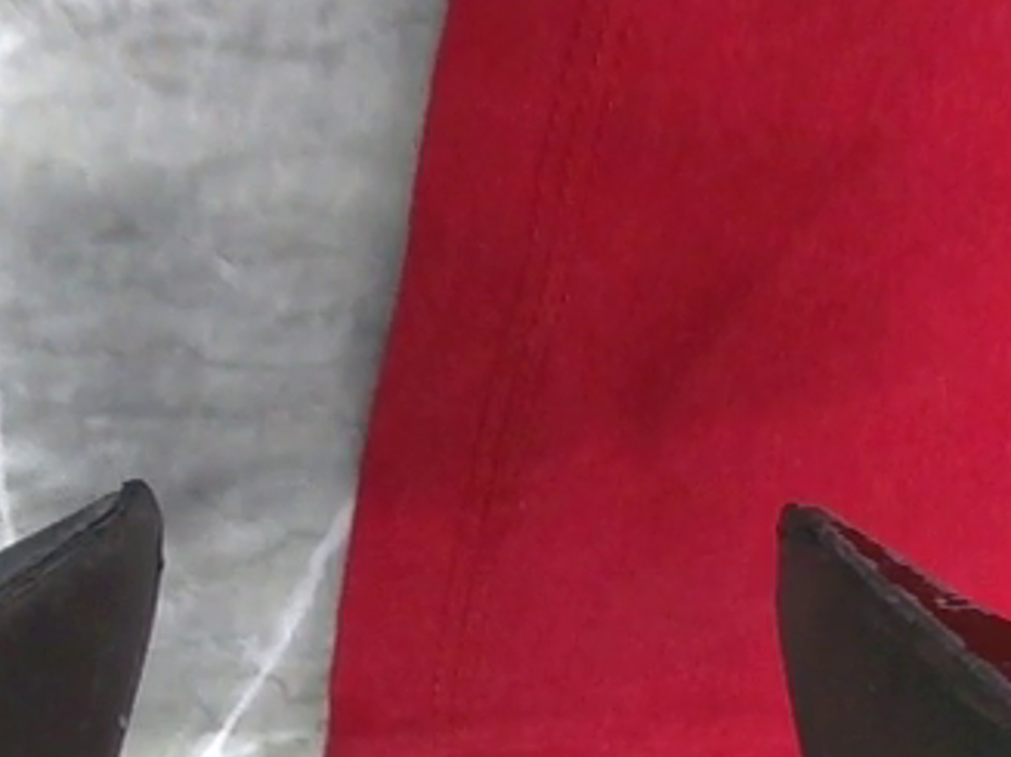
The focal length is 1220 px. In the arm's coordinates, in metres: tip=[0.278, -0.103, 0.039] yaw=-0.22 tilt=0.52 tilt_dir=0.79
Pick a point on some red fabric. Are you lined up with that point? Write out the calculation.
Red fabric: pixel (966, 125)
Spot straight below the gripper: (412, 414)
Offset right in the picture ≈ 0.083 m
Offset up in the picture ≈ 0.039 m
Picture right, in the arm's axes = (cos(yaw), sin(yaw)) = (cos(-0.22), sin(-0.22)) = (0.976, -0.218)
Picture up, in the arm's axes = (-sin(yaw), cos(yaw)) = (0.218, 0.976)
Move = offset right × picture right + offset up × picture up = 0.083 × (0.976, -0.218) + 0.039 × (0.218, 0.976) = (0.090, 0.020) m
New position = tip + move = (0.278, -0.103) + (0.090, 0.020) = (0.368, -0.083) m
Distance to move = √(0.090² + 0.020²) = 0.092 m
Lined up (within 0.02 m)? 0.092 ≥ 0.02, so no
